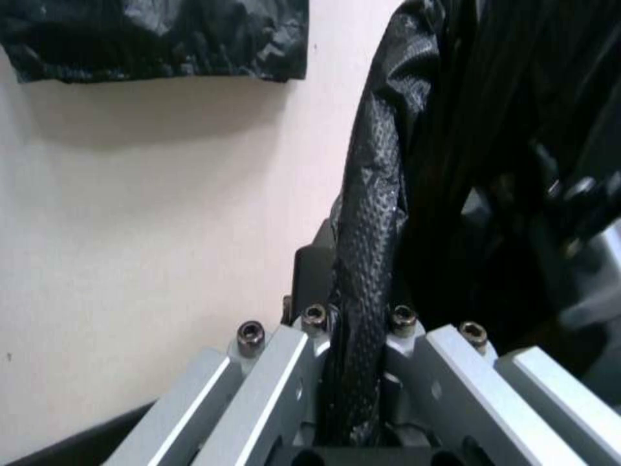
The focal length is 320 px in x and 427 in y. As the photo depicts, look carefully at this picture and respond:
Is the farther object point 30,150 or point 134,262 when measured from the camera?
point 134,262

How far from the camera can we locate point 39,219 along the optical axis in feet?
1.145

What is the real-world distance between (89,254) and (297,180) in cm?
29.7

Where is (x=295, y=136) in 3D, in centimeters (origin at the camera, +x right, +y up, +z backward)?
(-2.6, 11.2, -49.4)

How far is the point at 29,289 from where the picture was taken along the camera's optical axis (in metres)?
0.364

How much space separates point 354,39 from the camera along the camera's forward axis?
49.5cm

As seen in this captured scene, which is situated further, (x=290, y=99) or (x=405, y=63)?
(x=290, y=99)

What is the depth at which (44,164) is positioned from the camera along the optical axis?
0.337 meters

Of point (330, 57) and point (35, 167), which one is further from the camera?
point (330, 57)

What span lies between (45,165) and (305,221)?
0.354 metres

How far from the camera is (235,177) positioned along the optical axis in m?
0.460

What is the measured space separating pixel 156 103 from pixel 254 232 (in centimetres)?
19.8

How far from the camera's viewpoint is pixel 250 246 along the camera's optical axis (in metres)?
0.509

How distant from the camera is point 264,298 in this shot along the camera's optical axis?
1.827 feet

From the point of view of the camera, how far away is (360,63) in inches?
20.26

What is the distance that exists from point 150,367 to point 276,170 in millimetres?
296

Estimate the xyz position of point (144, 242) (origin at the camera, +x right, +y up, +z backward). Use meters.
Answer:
(-0.222, -0.009, -0.418)
